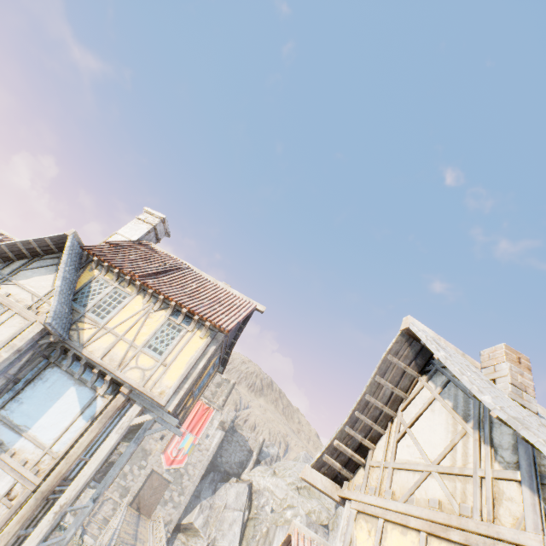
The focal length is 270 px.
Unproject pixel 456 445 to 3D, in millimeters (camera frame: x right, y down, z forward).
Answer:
(2728, 2563, 4051)

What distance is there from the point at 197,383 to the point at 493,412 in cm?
910

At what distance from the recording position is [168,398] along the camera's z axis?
336 inches

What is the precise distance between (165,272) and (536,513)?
12.2m

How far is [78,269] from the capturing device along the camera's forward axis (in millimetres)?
10430

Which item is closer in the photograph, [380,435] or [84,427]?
[380,435]

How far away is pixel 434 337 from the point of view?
541cm

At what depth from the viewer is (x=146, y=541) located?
24.6 meters

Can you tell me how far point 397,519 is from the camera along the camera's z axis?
4.14 m

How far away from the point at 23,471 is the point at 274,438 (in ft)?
250

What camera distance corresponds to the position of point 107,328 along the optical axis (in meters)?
9.42

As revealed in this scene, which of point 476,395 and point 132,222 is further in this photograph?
point 132,222

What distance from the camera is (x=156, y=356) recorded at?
9.26 metres

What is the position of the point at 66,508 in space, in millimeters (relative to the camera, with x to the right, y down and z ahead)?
(-5404, 6187, 7160)

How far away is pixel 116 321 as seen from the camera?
9672 mm

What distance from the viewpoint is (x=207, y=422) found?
39281mm

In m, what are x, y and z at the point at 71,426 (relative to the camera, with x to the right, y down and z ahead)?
(-6.02, 4.59, 8.14)

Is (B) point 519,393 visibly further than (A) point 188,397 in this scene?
No

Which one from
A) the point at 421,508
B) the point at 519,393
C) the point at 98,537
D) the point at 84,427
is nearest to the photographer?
the point at 421,508

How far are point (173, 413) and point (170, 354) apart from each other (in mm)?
1843

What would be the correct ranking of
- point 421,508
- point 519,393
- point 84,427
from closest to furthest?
point 421,508 → point 519,393 → point 84,427

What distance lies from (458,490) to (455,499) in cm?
12

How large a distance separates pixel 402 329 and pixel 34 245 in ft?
40.5
